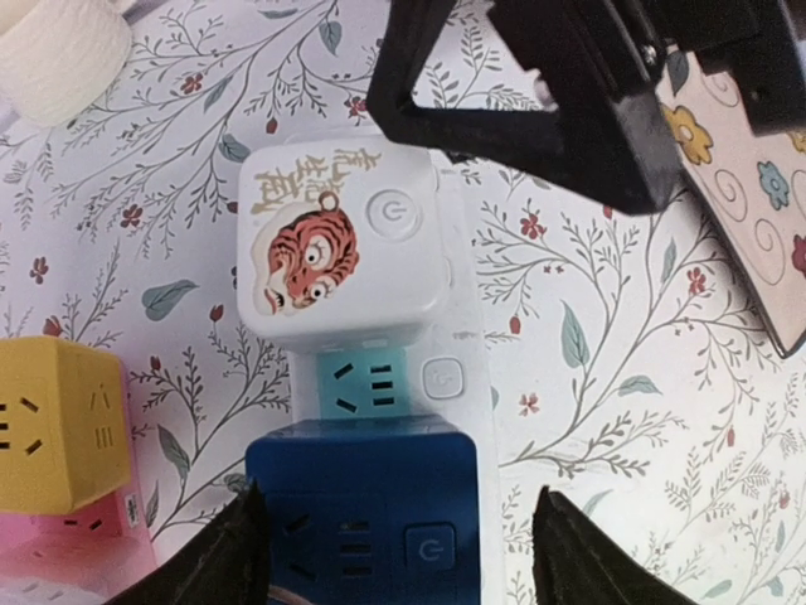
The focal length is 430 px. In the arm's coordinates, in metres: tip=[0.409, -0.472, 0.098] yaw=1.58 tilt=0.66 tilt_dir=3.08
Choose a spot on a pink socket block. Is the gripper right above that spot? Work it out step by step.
Pink socket block: pixel (93, 548)
Spot straight below the gripper: (400, 511)
Gap right in the picture ~ -0.122 m
Gap up in the picture ~ -0.043 m
Picture right, in the arm's axes = (cos(yaw), sin(yaw)) = (cos(1.58), sin(1.58)) = (-0.009, 1.000)
Picture up, in the arm's axes = (-sin(yaw), cos(yaw)) = (-1.000, -0.009)
Move = gap right * picture right + gap up * picture up = -0.122 * (-0.009, 1.000) + (-0.043) * (-1.000, -0.009) = (0.044, -0.122) m
Target = tip + move = (0.409, -0.472) + (0.044, -0.122) = (0.453, -0.594) m
Length of the move = sqrt(0.044**2 + (-0.122)**2) = 0.130 m
Lined up (within 0.02 m)? 0.130 >= 0.02, so no
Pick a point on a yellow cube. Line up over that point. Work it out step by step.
Yellow cube: pixel (63, 415)
Spot straight below the gripper: (400, 511)
Gap right in the picture ~ -0.107 m
Gap up in the picture ~ 0.017 m
Picture right, in the arm's axes = (cos(yaw), sin(yaw)) = (cos(1.58), sin(1.58)) = (-0.009, 1.000)
Picture up, in the arm's axes = (-sin(yaw), cos(yaw)) = (-1.000, -0.009)
Move = gap right * picture right + gap up * picture up = -0.107 * (-0.009, 1.000) + 0.017 * (-1.000, -0.009) = (-0.016, -0.107) m
Target = tip + move = (0.409, -0.472) + (-0.016, -0.107) = (0.393, -0.579) m
Length of the move = sqrt((-0.016)**2 + (-0.107)**2) = 0.108 m
Already lined up (within 0.02 m)? 0.108 >= 0.02, so no
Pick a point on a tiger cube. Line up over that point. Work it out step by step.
Tiger cube: pixel (343, 265)
Spot straight below the gripper: (400, 511)
Gap right in the picture ~ -0.014 m
Gap up in the picture ~ 0.062 m
Picture right, in the arm's axes = (cos(yaw), sin(yaw)) = (cos(1.58), sin(1.58)) = (-0.009, 1.000)
Picture up, in the arm's axes = (-sin(yaw), cos(yaw)) = (-1.000, -0.009)
Move = gap right * picture right + gap up * picture up = -0.014 * (-0.009, 1.000) + 0.062 * (-1.000, -0.009) = (-0.062, -0.015) m
Target = tip + move = (0.409, -0.472) + (-0.062, -0.015) = (0.347, -0.487) m
Length of the move = sqrt((-0.062)**2 + (-0.015)**2) = 0.064 m
Already lined up (within 0.02 m)? 0.064 >= 0.02, so no
